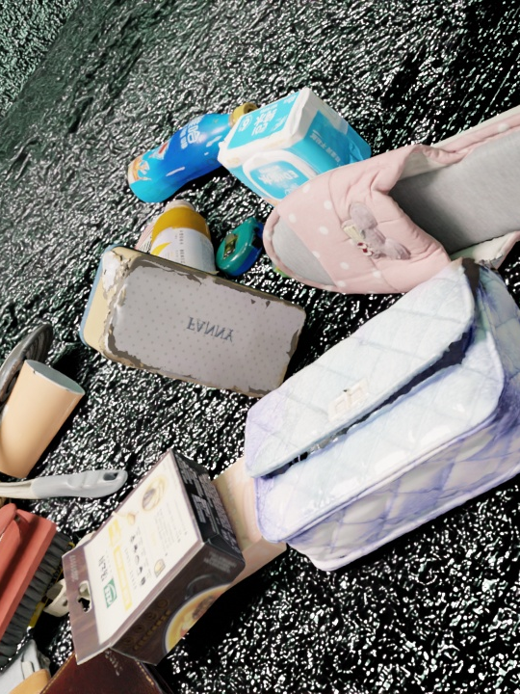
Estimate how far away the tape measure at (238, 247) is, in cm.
89.1
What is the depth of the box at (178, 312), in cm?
69.9
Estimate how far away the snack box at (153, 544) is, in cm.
63.3
